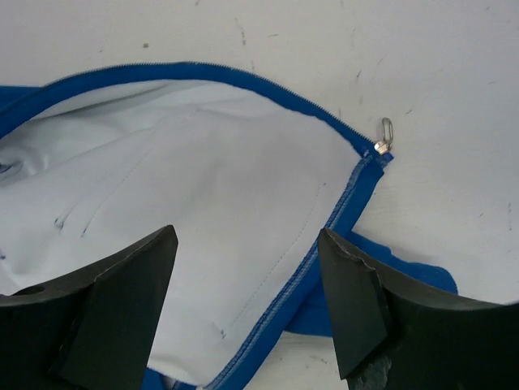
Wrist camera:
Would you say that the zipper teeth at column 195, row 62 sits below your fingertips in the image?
no
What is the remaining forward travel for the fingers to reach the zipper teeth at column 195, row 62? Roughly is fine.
23 centimeters
